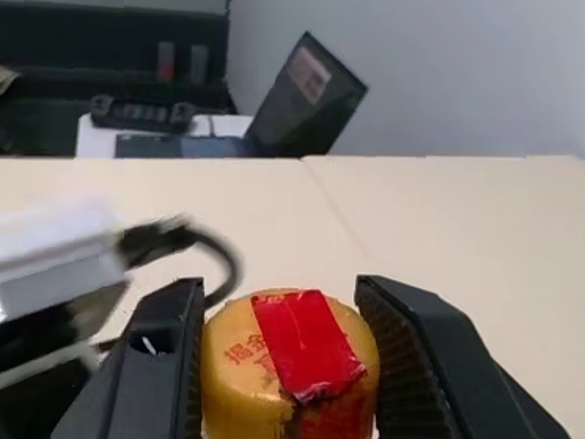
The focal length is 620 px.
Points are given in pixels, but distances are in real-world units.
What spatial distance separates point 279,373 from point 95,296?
9.1 cm

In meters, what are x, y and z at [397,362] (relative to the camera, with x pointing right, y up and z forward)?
(0.014, -0.019, 0.084)

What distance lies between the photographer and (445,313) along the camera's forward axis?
0.084m

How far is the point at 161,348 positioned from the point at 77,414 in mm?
14

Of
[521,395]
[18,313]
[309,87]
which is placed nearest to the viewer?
[521,395]

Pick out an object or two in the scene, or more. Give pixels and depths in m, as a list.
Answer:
- yellow cap (286, 383): 0.081 m

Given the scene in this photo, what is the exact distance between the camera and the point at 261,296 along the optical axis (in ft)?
0.312

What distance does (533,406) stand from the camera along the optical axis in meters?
0.072

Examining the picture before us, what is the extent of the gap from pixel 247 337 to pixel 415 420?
2.5cm

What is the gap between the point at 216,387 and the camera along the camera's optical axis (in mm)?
82

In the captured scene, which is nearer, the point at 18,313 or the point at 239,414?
the point at 239,414

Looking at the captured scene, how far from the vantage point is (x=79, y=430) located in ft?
0.213

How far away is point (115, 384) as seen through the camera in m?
0.070

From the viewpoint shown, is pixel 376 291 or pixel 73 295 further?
pixel 73 295

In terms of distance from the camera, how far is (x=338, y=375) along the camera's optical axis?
0.272 ft

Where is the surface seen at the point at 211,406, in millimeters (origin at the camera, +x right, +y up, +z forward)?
(-11, -26, 83)

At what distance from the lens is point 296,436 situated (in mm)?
82
